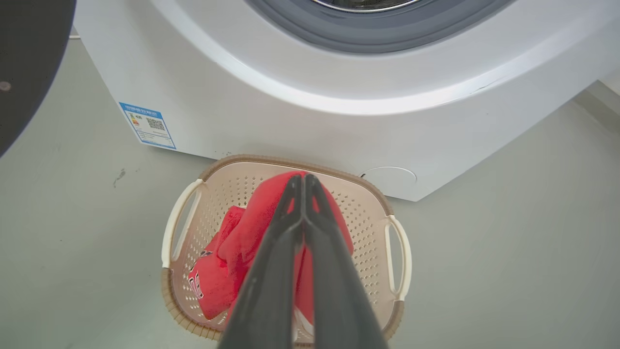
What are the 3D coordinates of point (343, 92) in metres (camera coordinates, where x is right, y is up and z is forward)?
(0.049, 0.105, 0.332)

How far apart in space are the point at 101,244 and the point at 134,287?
0.10m

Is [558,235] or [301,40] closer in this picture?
[301,40]

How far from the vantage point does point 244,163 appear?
374mm

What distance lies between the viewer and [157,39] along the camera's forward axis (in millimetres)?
276

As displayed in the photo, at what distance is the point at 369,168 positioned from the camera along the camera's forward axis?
45.2 cm

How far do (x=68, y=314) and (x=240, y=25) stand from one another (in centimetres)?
48.7

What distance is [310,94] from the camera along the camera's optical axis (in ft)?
1.11

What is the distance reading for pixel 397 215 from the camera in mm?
545

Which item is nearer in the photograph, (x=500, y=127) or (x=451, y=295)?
(x=500, y=127)

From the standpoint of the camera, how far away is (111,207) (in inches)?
16.95

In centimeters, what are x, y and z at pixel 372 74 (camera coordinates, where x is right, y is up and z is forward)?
(8.2, 12.1, 30.5)

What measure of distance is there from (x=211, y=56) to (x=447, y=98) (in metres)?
0.30

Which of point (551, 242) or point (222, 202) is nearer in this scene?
point (222, 202)

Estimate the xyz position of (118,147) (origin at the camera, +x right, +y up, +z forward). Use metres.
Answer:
(-0.396, 0.044, 0.489)

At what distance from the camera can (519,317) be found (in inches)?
18.64

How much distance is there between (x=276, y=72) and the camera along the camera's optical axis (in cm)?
31.9

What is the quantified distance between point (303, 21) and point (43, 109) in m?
0.62

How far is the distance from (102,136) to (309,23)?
0.50 m

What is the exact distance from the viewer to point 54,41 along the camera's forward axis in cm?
19.0

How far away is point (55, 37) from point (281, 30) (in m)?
0.21

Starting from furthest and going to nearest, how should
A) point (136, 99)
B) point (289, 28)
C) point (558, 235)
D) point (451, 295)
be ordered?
1. point (558, 235)
2. point (451, 295)
3. point (136, 99)
4. point (289, 28)

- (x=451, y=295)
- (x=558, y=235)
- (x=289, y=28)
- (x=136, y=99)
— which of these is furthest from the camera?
(x=558, y=235)
